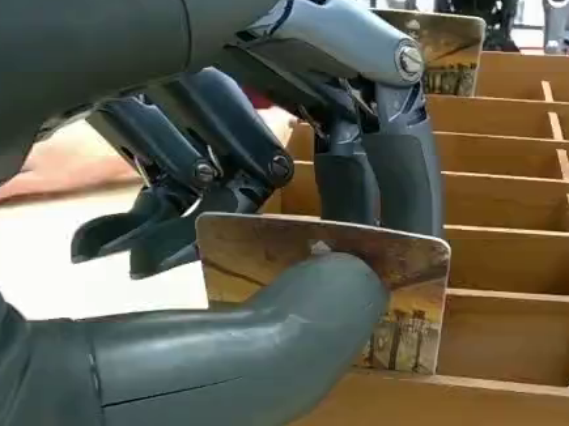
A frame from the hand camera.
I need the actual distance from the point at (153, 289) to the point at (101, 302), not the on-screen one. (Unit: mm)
I get 29 millimetres.

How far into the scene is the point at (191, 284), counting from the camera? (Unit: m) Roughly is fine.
Somewhere near 0.35 metres.

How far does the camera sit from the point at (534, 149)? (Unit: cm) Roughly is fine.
Roughly 20 centimetres.

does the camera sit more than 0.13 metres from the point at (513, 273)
yes

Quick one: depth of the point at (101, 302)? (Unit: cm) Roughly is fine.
Depth: 33 centimetres.

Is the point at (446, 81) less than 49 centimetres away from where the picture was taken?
yes

